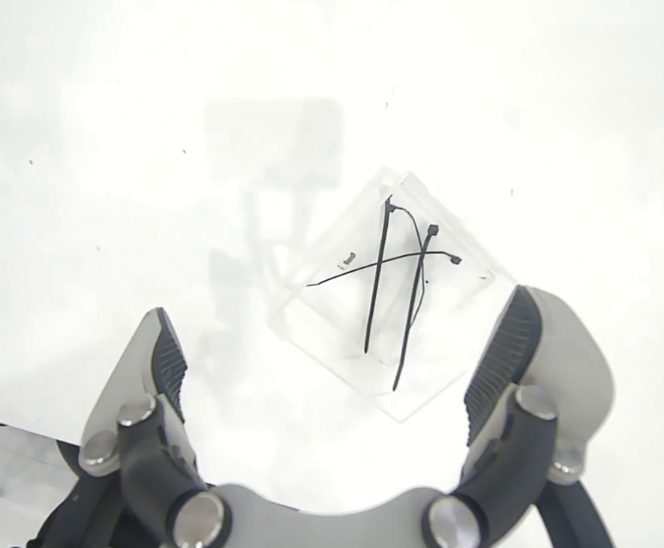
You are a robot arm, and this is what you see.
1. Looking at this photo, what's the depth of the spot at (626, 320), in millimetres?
196
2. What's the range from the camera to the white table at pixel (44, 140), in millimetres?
165
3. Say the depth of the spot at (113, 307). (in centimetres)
19.6
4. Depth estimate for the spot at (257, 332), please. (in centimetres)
20.1
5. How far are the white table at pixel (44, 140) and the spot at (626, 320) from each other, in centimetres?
32.7
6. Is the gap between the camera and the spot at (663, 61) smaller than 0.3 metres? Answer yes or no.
Yes.
